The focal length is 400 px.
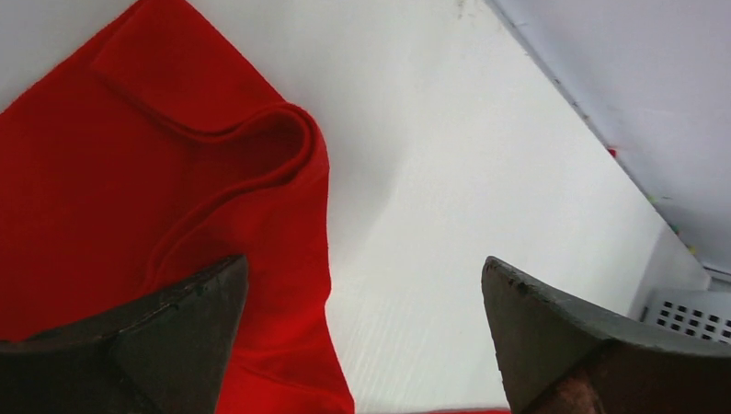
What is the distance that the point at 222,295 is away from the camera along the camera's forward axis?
4.86 inches

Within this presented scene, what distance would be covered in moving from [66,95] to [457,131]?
16.4 cm

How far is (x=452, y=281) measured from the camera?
231 millimetres

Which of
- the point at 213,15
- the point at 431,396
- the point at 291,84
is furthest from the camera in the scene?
the point at 431,396

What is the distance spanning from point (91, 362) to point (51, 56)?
8.9 centimetres

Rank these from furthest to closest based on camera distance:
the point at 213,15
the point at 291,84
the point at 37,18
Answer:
the point at 291,84, the point at 213,15, the point at 37,18

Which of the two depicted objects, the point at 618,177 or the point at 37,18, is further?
the point at 618,177

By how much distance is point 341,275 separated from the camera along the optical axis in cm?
18.3

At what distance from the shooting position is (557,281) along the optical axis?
30.8 centimetres

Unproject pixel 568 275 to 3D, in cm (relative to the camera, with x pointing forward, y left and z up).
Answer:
(31.7, -16.5, -5.6)

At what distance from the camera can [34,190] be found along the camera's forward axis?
0.365 feet

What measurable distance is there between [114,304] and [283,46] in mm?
107

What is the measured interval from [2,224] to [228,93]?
7.5cm

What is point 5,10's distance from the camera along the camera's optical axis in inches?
4.00

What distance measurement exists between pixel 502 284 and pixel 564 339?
0.04 meters

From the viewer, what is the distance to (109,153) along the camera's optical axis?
0.12 metres

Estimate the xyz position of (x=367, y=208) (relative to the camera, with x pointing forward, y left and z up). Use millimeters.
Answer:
(183, -1, -1)

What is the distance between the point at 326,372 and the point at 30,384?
0.14m

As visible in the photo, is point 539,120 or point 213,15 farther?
point 539,120

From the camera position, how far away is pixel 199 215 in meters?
0.14

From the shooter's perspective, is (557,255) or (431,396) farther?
(557,255)

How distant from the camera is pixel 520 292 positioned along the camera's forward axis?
10.9cm

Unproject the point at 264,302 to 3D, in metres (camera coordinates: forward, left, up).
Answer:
(0.156, 0.040, -0.038)
